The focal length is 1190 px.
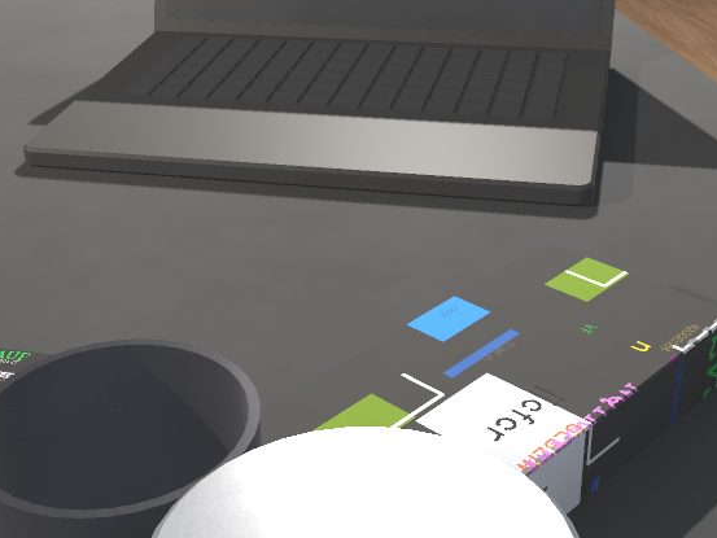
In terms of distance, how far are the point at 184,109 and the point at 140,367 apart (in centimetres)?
38.3

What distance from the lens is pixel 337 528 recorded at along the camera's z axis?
22.5 centimetres

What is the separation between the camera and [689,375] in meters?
0.44

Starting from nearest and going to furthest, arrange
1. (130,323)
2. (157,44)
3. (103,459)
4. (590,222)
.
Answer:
(103,459), (130,323), (590,222), (157,44)

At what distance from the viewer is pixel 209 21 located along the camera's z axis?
2.731ft

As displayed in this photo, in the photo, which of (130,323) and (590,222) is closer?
(130,323)

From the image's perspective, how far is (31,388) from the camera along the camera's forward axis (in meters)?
0.33

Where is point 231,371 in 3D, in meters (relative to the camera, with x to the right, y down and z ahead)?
(-0.035, 0.029, 0.330)

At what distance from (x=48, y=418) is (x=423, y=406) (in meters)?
0.13

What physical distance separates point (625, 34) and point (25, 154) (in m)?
0.43

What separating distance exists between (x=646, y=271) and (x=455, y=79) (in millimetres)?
233

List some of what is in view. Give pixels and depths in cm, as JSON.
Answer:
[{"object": "laptop", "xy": [361, 73], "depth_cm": 75.2}]

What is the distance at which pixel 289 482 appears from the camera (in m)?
0.24

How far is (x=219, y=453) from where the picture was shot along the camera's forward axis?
0.35m

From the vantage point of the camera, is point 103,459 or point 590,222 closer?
point 103,459

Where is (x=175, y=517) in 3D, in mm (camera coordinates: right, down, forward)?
(-35, 48, 228)

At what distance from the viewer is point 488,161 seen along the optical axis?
2.068 feet

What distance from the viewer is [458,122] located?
67.8 cm
